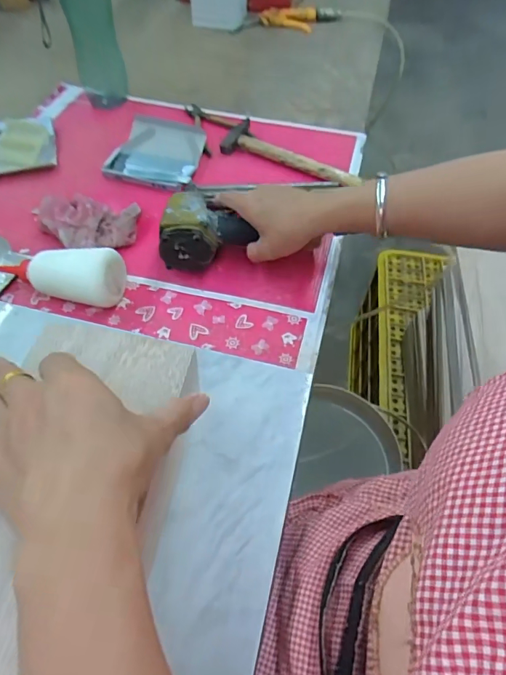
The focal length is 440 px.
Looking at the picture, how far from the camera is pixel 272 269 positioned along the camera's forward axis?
0.54 m

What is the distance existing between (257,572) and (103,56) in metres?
0.85

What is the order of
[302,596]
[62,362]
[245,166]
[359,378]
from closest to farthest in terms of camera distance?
[62,362] < [302,596] < [245,166] < [359,378]

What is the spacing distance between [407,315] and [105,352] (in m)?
0.81

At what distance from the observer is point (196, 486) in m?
0.37

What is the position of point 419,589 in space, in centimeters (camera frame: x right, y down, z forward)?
(6.9, 10.5, 18.3)

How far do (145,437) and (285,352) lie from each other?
25.9 cm

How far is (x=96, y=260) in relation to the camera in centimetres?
48.0

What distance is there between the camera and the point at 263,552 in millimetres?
348

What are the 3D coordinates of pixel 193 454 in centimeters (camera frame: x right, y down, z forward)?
(-5.3, 10.4, 39.3)

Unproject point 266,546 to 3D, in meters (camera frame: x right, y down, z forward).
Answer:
(0.011, 0.167, 0.351)

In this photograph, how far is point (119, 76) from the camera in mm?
819

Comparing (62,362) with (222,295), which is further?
(222,295)

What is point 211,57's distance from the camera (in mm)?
878

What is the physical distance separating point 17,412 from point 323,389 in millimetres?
625

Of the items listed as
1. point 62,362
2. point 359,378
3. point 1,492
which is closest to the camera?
point 1,492

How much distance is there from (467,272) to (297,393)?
15.21 inches

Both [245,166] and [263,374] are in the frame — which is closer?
[263,374]

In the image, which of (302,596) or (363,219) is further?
(363,219)

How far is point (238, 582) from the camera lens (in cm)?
33.4

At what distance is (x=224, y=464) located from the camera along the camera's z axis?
15.23 inches

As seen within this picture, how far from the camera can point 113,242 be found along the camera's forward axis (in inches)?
22.38

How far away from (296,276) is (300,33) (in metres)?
0.81
